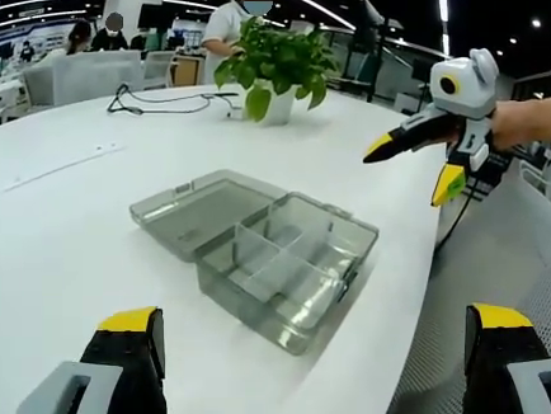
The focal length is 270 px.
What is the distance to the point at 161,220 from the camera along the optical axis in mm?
270

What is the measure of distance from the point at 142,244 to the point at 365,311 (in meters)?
0.241

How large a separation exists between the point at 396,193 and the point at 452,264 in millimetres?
218

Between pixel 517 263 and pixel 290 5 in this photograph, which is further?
pixel 290 5

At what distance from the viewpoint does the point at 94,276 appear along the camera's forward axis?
0.708ft

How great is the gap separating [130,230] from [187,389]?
0.644 ft

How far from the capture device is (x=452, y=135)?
0.272 metres

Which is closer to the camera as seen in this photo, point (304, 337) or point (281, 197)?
point (304, 337)

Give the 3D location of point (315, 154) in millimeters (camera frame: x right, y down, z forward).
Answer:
(88, -118, 586)

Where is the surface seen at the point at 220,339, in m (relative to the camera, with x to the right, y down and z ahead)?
(-0.047, 0.106, 0.193)

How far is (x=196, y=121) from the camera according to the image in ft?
2.228

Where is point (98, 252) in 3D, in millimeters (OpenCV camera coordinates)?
(-195, 51, 243)

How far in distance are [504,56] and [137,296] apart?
641.4cm

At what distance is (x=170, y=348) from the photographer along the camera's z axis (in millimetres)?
177

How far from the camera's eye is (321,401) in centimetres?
15.5

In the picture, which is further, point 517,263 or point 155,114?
point 155,114

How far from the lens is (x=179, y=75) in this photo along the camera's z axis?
4.165 m

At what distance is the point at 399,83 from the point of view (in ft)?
14.199

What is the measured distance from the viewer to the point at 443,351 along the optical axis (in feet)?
0.625

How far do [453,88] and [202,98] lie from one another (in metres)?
0.915

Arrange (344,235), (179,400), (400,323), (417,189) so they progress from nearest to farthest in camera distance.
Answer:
(179,400), (400,323), (344,235), (417,189)

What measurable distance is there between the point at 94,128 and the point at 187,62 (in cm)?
443.6

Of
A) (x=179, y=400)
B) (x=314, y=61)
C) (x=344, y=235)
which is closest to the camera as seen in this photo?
(x=179, y=400)
